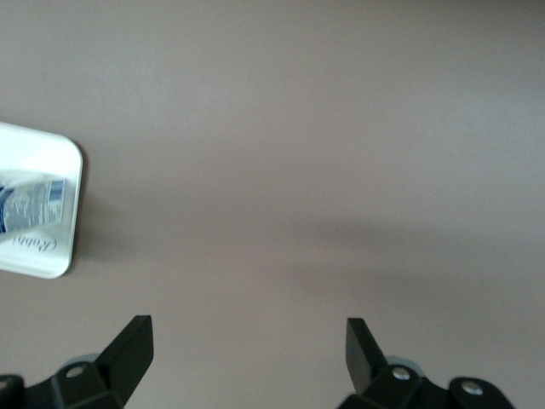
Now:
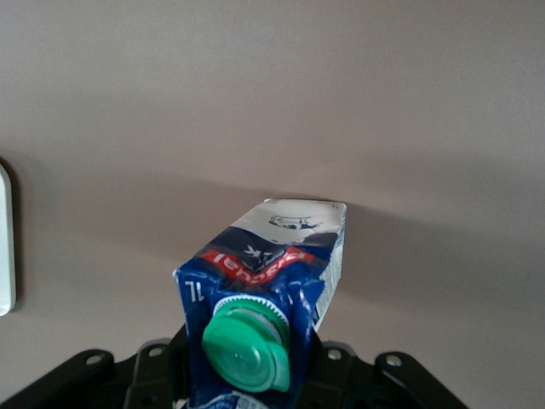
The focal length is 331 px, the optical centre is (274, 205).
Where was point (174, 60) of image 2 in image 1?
[219, 70]
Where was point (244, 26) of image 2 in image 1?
[266, 51]
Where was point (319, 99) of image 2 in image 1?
[313, 93]
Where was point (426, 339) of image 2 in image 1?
[389, 249]
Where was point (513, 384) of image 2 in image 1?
[444, 274]
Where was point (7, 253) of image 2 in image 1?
[71, 219]
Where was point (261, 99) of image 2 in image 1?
[277, 94]
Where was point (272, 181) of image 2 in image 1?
[285, 147]
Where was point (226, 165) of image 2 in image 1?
[254, 138]
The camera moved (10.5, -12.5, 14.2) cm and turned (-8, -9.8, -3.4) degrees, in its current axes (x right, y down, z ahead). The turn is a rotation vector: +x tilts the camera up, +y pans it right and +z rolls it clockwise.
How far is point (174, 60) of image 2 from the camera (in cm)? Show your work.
Same point in image 1: (219, 70)
Lens distortion: small
Without the rotation = (219, 70) rotated by (8, 9.8, 3.4) degrees = (284, 13)
Shift in x = 284 − 174 = 110 px
Pixels from centre = 284 − 274 = 10 px
Depth = (focal length × move right − pixels from centre × move ahead) ÷ shift = (331 × 10.5 − 10 × 14.2) ÷ 110 = (3475.5 − 142) ÷ 110 = 3333.5 ÷ 110 = 30.3 cm
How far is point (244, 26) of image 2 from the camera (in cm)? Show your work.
Same point in image 1: (266, 51)
Lens distortion: small
Without the rotation = (266, 51) rotated by (8, 9.8, 3.4) degrees = (336, -11)
Shift in x = 336 − 244 = 92 px
Pixels from centre = 336 − 274 = 62 px
Depth = (focal length × move right − pixels from centre × move ahead) ÷ shift = (331 × 10.5 − 62 × 14.2) ÷ 92 = (3475.5 − 880.4) ÷ 92 = 2595.1 ÷ 92 = 28.2 cm
